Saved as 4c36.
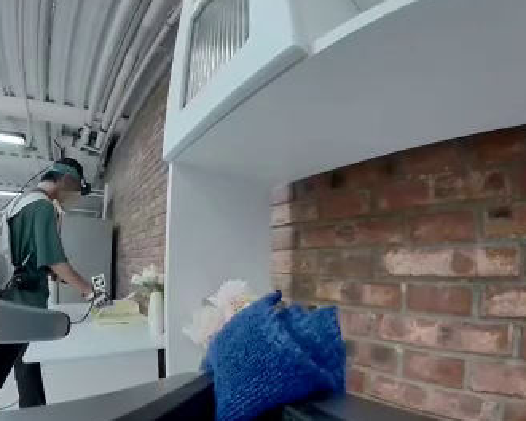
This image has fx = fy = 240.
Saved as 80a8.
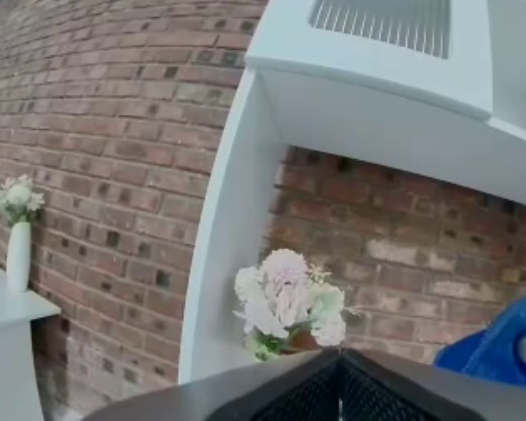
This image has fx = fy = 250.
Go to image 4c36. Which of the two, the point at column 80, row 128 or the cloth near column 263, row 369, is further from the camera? The point at column 80, row 128.
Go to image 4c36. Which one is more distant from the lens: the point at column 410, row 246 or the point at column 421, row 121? The point at column 410, row 246.
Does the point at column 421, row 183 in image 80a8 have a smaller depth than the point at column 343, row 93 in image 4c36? No.
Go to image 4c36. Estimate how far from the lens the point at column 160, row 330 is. Around 981 millimetres.
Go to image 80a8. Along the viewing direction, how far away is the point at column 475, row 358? Around 129 millimetres.
